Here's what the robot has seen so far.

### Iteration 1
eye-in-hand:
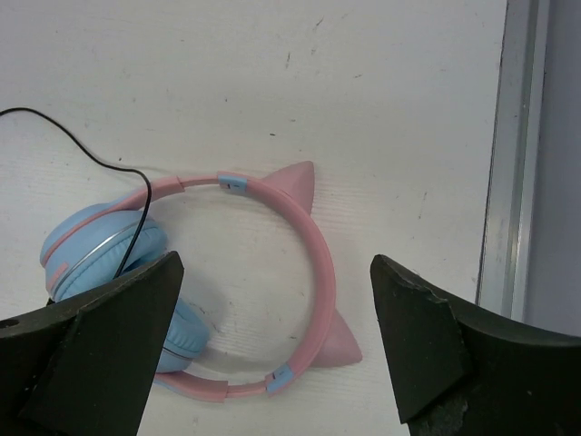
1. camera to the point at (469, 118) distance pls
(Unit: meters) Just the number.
0.308
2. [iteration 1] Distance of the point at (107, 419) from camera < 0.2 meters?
yes
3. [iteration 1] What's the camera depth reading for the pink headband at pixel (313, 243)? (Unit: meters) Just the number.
0.282

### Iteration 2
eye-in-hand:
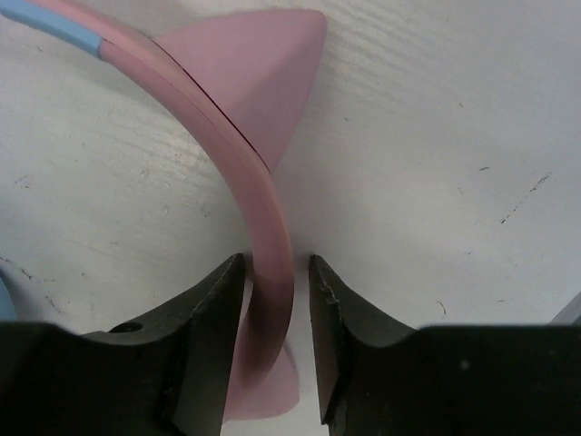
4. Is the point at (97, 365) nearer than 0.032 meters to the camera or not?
no
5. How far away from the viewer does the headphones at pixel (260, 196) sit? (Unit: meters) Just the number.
0.113

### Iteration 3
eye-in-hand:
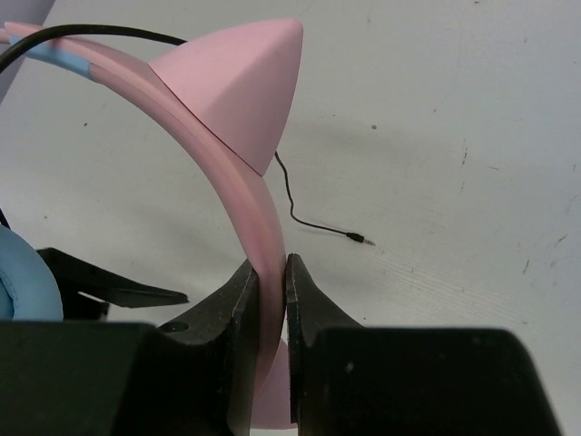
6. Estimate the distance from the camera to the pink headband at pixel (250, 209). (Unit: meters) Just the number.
0.112
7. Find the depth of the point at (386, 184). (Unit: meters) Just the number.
0.422

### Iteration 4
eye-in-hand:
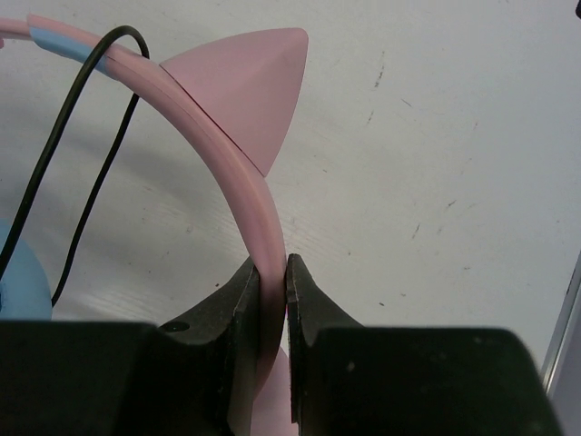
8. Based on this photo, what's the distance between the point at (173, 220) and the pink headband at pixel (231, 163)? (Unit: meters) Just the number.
0.158

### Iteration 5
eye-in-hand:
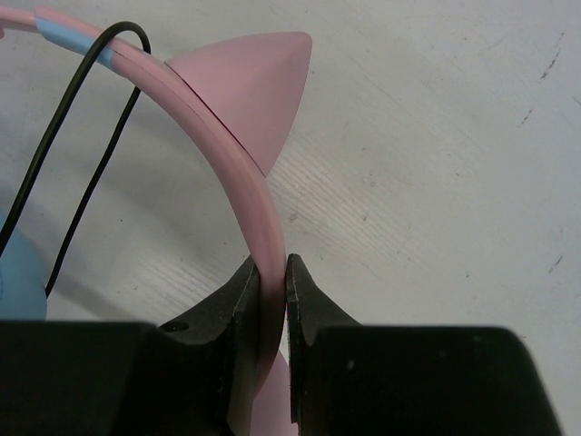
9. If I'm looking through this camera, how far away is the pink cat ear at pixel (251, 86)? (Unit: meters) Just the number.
0.113
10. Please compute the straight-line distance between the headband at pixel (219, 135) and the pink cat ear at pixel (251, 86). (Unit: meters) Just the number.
0.021
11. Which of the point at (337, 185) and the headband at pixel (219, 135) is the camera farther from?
point at (337, 185)
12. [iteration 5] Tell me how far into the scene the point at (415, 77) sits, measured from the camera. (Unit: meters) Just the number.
0.227
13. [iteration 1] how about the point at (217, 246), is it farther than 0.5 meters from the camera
no

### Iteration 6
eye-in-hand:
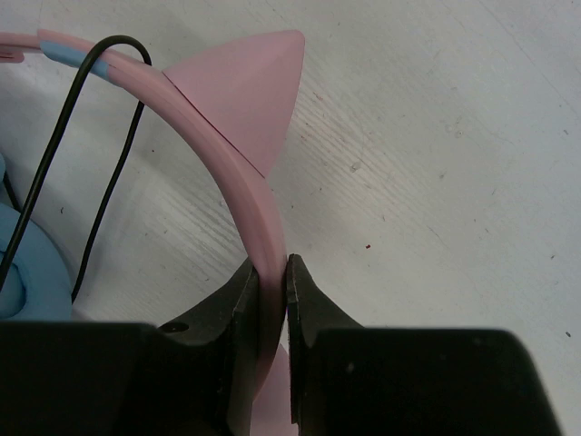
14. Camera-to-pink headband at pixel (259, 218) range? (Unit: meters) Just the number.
0.113
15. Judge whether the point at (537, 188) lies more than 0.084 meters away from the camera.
yes
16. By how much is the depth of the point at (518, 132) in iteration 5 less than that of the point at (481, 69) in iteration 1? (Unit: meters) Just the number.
0.075
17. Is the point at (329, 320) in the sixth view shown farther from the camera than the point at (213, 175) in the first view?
no
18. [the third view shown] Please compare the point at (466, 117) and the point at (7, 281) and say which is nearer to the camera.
point at (7, 281)
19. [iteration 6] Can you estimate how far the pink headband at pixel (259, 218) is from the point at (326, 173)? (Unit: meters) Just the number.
0.082
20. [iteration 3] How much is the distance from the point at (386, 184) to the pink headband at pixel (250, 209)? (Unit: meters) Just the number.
0.338
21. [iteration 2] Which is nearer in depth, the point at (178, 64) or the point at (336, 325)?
point at (336, 325)
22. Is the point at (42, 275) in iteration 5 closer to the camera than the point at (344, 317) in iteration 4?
no
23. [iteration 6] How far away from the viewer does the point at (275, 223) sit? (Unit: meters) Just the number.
0.122
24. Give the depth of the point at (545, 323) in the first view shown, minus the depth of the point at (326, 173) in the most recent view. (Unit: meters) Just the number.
0.109
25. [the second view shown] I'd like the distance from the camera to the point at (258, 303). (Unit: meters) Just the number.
0.131
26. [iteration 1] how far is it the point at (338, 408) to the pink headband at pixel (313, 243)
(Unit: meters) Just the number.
0.140
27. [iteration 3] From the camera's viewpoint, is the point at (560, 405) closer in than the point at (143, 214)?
yes
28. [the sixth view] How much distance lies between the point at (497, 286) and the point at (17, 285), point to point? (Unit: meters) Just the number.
0.249
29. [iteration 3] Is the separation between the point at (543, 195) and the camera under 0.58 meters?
yes
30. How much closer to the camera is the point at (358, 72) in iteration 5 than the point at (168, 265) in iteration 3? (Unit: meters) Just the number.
0.260
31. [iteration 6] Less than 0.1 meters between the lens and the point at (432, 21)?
no
